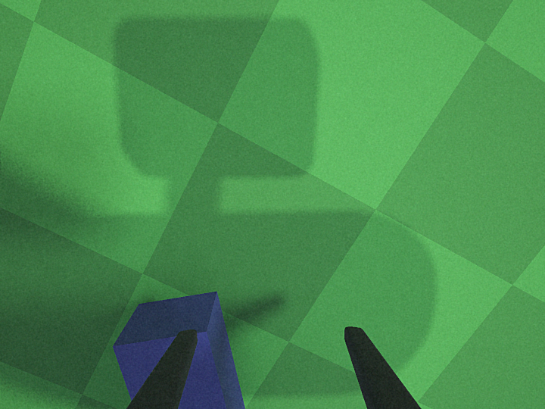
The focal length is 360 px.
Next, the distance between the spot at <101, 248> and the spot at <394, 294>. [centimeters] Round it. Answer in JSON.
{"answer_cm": 10}
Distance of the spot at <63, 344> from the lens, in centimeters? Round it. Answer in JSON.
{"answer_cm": 13}
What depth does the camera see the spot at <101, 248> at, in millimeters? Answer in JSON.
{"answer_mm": 118}
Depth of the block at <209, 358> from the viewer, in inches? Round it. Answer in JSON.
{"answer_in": 4}
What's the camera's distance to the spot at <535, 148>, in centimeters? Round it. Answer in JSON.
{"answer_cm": 11}
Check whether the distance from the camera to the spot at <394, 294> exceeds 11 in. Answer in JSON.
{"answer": false}
